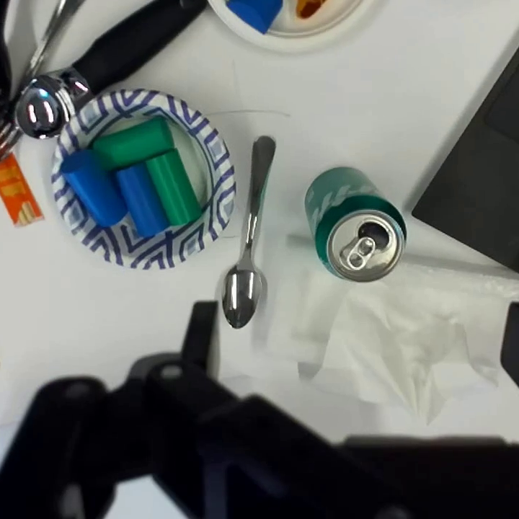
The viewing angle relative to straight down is 21°.
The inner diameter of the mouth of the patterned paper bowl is 0.13 m.
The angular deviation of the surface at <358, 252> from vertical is 80°.
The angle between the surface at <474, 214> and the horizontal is 1°.
